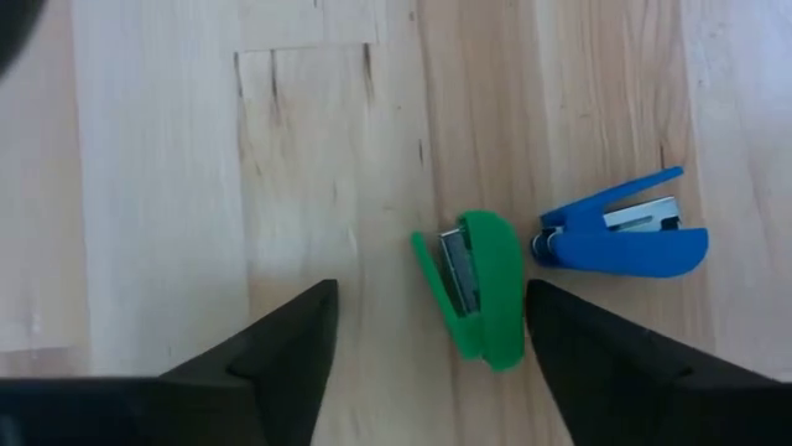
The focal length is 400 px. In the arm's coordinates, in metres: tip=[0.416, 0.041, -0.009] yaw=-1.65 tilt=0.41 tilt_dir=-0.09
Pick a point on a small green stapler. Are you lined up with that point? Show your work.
Small green stapler: pixel (477, 288)
Spot straight below the gripper: (435, 296)
Error right in the image ≈ 0.010 m
Error up in the image ≈ 0.003 m
Image right, in the arm's axes = (cos(yaw), sin(yaw)) = (cos(-1.65), sin(-1.65)) = (-0.079, -0.997)
Image up, in the arm's axes = (-sin(yaw), cos(yaw)) = (0.997, -0.079)
Move = error right * image right + error up * image up = 0.010 * (-0.079, -0.997) + 0.003 * (0.997, -0.079) = (0.002, -0.010) m
New position = tip + move = (0.416, 0.041) + (0.002, -0.010) = (0.418, 0.031) m
Distance to move = sqrt(0.002^2 + (-0.010)^2) = 0.010 m
Lined up (within 0.02 m)? 0.010 < 0.02, so yes
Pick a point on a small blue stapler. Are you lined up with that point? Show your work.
Small blue stapler: pixel (625, 236)
Spot straight below the gripper: (435, 296)
Error right in the image ≈ 0.047 m
Error up in the image ≈ 0.016 m
Image right, in the arm's axes = (cos(yaw), sin(yaw)) = (cos(-1.65), sin(-1.65)) = (-0.079, -0.997)
Image up, in the arm's axes = (-sin(yaw), cos(yaw)) = (0.997, -0.079)
Move = error right * image right + error up * image up = 0.047 * (-0.079, -0.997) + 0.016 * (0.997, -0.079) = (0.012, -0.048) m
New position = tip + move = (0.416, 0.041) + (0.012, -0.048) = (0.428, -0.007) m
Distance to move = sqrt(0.012^2 + (-0.048)^2) = 0.049 m
Lined up (within 0.02 m)? 0.049 >= 0.02, so no
